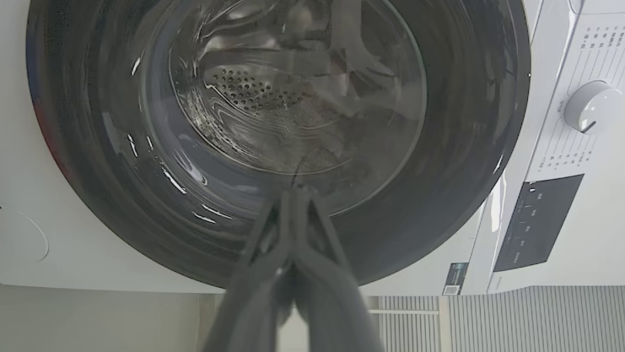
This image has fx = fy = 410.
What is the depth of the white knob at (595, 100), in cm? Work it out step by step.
Real span ~ 5.6 cm
Opposite edges: (578, 131), (606, 83)
Apparent span = sqrt((606 - 578)**2 + (131 - 83)**2) = 56 px
Depth = focal length * real span / apparent span = 410 * 5.6 / 56 = 41.0 cm
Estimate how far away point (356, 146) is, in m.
0.492
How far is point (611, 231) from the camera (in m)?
0.586
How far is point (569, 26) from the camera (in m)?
0.397
